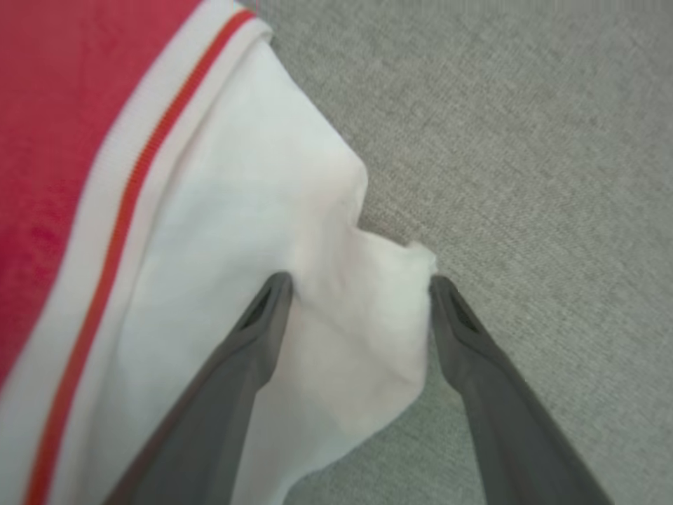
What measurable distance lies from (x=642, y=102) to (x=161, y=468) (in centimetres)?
17.4

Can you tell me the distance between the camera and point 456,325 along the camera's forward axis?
8.2 centimetres

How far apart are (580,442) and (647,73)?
0.133 metres

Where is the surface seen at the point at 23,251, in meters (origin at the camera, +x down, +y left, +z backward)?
(0.000, 0.074, -0.080)

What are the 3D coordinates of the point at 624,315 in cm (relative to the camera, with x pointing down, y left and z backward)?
(2.2, -10.0, -11.4)

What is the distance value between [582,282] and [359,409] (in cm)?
8.4

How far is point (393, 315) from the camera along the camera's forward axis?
94 mm

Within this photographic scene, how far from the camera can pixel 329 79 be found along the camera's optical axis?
98 mm

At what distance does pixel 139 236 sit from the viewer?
3.40 inches

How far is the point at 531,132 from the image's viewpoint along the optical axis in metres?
0.108

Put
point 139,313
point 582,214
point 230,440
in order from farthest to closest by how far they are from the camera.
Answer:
1. point 582,214
2. point 139,313
3. point 230,440

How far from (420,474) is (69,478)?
95 millimetres

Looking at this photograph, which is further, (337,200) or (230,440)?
(337,200)

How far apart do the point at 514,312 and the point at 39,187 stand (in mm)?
135

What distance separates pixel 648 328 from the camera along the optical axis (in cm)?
11.6

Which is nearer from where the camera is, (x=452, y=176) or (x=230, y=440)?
(x=230, y=440)

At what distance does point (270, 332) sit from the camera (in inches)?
3.29

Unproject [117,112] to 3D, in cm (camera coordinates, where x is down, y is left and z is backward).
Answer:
(-3.4, 5.3, -8.2)

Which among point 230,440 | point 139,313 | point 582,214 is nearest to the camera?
point 230,440

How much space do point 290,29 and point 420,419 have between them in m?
0.121

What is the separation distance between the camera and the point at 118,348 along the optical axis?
87 millimetres

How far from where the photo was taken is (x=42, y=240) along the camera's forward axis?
8.1 cm
